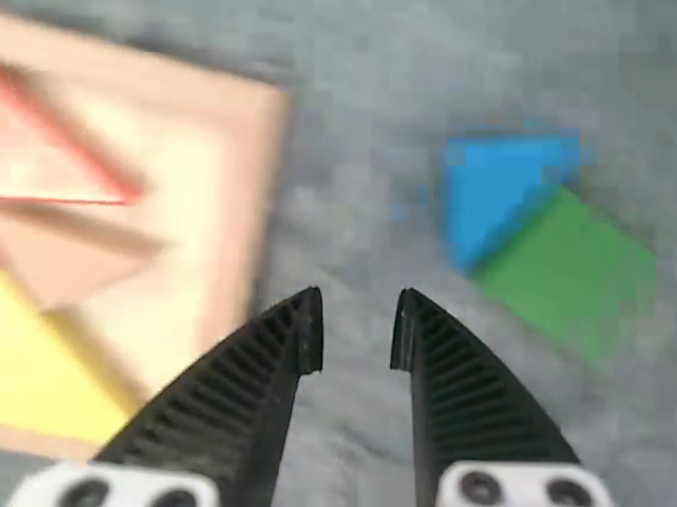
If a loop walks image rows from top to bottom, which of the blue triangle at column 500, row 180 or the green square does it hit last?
The green square.
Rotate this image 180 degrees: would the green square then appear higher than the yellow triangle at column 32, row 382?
No.
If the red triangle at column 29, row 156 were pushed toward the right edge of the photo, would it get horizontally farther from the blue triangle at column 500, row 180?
No.
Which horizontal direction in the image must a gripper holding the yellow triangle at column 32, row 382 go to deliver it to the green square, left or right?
Right.
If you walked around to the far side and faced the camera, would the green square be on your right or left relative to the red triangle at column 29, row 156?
Left.
